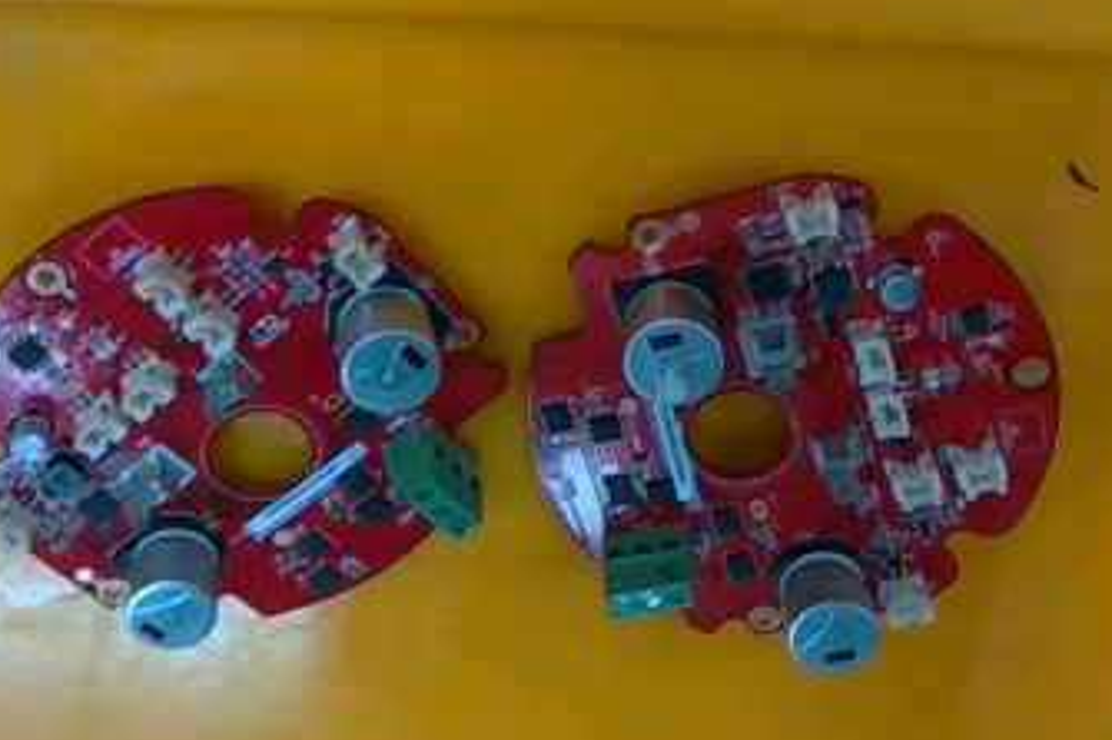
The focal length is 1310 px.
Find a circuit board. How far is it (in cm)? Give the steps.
Position in the image: (924, 389)
Opposite edges: (529, 403), (1057, 403)
Span in the image = 1057 − 529 = 528 px
Real span ≈ 9.2 cm
Depth = focal length × real span ÷ span in the image = 1310 × 9.2 ÷ 528 = 22.8 cm
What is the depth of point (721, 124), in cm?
21.8
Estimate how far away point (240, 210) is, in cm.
21.5
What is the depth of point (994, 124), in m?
0.219
